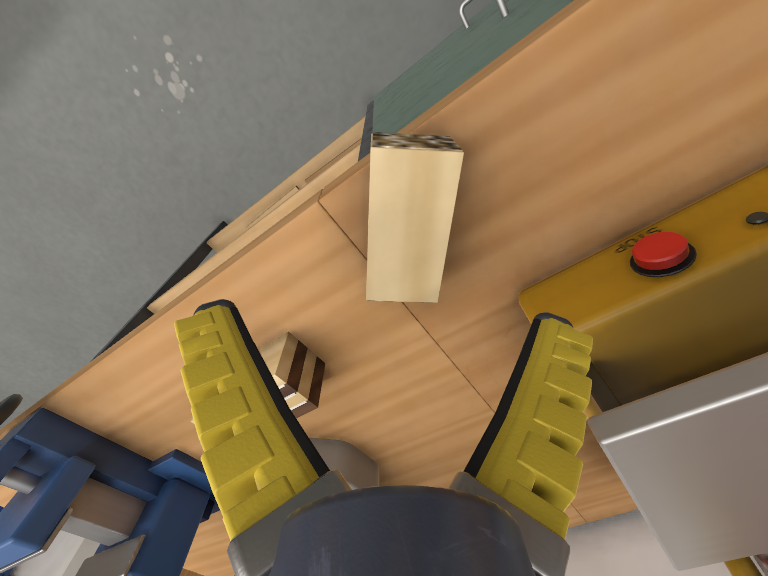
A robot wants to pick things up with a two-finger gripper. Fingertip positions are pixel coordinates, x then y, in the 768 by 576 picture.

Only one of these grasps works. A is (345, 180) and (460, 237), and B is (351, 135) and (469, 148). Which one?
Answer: A

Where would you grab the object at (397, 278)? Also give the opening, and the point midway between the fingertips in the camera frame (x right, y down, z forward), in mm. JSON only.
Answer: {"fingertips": [[352, 213], [457, 217]], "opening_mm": 72, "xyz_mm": [14, -49, 233]}

